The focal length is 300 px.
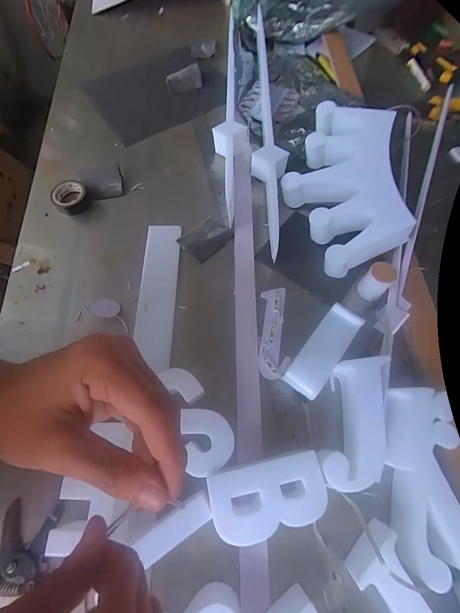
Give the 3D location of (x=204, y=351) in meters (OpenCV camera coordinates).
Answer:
(-0.034, 0.060, 0.397)

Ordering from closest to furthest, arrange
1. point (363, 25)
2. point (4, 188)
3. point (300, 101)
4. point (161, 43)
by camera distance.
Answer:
point (300, 101) → point (363, 25) → point (161, 43) → point (4, 188)

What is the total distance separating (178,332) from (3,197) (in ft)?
4.567

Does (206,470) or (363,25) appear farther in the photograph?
(363,25)

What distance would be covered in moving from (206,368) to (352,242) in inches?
9.97

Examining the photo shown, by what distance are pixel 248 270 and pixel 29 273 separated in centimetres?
32.2

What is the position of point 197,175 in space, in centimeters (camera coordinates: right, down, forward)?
(-5.8, -23.4, 53.1)

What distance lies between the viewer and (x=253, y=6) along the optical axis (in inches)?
25.64

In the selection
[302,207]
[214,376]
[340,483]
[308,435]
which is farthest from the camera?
[302,207]

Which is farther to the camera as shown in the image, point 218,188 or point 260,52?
point 260,52

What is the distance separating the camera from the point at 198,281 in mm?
424

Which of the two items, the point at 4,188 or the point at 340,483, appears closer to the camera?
the point at 340,483

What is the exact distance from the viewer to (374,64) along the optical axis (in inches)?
26.78

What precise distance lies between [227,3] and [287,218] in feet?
2.417

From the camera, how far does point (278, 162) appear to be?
46.6 cm

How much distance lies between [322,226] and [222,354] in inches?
9.24

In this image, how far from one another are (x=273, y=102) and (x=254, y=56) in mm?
173

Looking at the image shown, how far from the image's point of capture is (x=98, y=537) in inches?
5.89

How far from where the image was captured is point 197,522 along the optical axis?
27.1cm

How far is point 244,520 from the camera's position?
26.9cm

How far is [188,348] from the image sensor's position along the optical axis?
398 millimetres

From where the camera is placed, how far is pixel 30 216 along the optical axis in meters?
0.471

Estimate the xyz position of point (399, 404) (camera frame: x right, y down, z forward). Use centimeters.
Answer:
(18.4, 10.6, 32.2)
